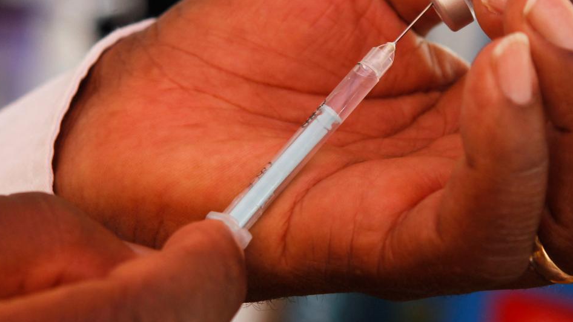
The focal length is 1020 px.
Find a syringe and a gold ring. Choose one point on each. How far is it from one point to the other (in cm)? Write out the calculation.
Syringe: pixel (308, 138), depth ≈ 20.8 cm
Gold ring: pixel (549, 266), depth ≈ 20.1 cm
Gap in the image plane ≈ 5.4 cm
Depth gap = 20.8 - 20.1 = 0.7 cm
Straight-line distance = √(gap in the image plane² + depth gap²) = √(5.4² + 0.7²) = 5.4 cm
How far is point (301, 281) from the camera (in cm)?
20.6
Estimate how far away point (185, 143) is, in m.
0.22
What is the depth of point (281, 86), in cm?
24.4
